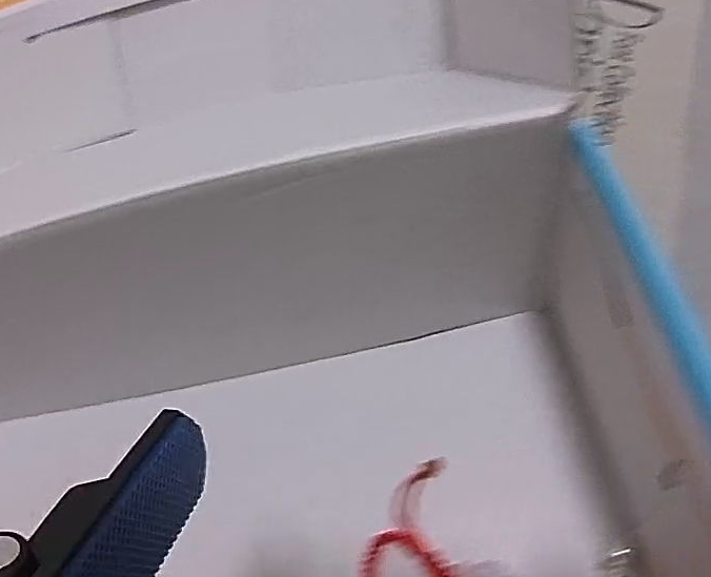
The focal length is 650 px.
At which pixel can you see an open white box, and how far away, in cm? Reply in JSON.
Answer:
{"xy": [299, 223], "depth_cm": 23.1}

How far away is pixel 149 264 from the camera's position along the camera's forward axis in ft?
0.772

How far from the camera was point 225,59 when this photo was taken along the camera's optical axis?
413mm

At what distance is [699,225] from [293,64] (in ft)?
0.912

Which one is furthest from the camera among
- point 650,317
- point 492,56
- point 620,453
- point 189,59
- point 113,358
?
point 189,59

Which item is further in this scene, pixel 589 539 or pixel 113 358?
pixel 113 358

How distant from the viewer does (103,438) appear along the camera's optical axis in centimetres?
30.0

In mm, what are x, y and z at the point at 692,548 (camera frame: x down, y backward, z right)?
(86, -174, 103)

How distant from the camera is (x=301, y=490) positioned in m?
0.272

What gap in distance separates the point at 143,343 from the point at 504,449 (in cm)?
16.2

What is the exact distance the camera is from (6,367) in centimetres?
27.3

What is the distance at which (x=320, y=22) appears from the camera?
40.7 cm

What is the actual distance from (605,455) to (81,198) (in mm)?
234

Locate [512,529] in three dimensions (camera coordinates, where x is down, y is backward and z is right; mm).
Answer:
(100, -247, 61)

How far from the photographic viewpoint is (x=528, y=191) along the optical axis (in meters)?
0.234

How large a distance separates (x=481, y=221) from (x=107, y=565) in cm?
19.4

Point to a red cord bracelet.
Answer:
(429,558)

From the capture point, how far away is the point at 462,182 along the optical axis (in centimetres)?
22.6
